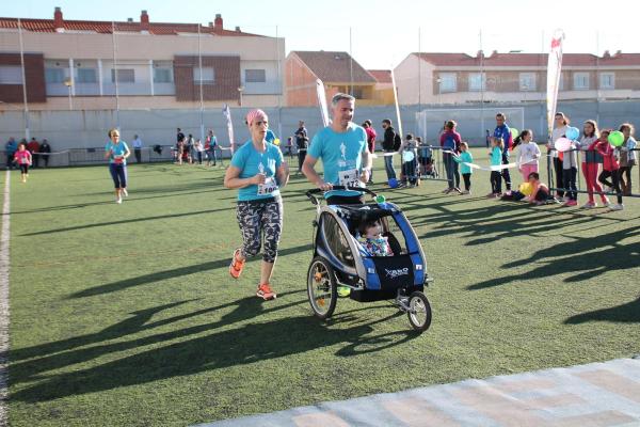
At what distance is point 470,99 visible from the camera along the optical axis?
50.8 meters

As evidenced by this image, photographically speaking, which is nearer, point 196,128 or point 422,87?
point 196,128

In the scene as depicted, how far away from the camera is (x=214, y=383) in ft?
15.5

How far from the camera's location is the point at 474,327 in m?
5.89

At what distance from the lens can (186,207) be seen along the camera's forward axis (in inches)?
639

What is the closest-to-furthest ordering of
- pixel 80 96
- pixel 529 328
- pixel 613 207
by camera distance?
pixel 529 328
pixel 613 207
pixel 80 96

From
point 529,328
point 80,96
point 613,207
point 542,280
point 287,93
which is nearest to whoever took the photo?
point 529,328

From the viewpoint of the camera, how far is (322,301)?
6367mm

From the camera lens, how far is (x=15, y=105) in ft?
140

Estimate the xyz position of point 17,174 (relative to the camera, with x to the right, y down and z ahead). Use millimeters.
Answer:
(-14376, -1851, 32031)

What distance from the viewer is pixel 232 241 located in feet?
36.0

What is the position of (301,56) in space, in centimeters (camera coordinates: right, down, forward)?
(-171, -1440, 6169)

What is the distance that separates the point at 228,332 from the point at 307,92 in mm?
50659

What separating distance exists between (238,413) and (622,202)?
11.3 m

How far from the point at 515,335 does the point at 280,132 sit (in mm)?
37006

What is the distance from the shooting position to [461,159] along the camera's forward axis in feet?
55.5

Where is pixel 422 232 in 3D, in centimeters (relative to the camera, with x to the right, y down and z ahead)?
(172, 31, 1123)

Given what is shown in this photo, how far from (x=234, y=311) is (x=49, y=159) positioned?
3488cm

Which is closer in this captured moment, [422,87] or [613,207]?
[613,207]

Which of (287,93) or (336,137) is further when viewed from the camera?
(287,93)

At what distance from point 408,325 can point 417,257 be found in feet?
2.03

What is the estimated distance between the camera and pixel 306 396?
4.43 m

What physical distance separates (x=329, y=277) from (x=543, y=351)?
198cm
